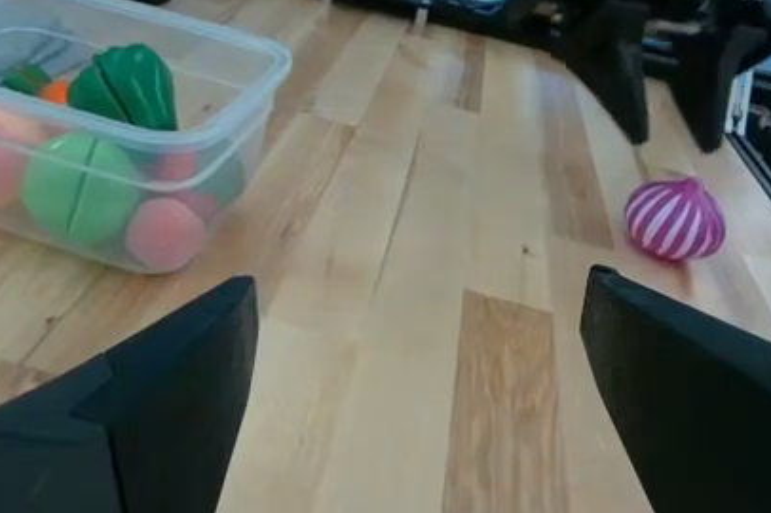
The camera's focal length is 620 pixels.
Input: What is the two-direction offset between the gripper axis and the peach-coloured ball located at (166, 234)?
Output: 9.3 cm to the left / 5.0 cm down
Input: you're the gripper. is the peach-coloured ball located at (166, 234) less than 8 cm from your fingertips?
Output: nope
